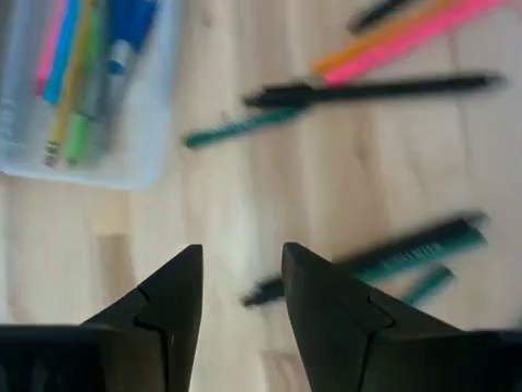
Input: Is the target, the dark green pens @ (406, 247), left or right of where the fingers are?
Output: Right
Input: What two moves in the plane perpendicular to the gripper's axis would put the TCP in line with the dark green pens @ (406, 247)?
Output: 0.098 meters to the right, 0.037 meters down
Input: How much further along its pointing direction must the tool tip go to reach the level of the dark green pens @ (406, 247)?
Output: Approximately 0.079 meters
